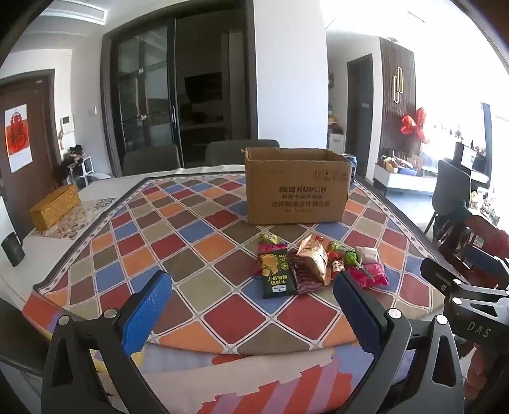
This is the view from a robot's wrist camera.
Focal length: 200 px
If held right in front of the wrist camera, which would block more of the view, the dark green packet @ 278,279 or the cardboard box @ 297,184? the cardboard box
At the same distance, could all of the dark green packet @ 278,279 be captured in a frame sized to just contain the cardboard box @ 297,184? yes
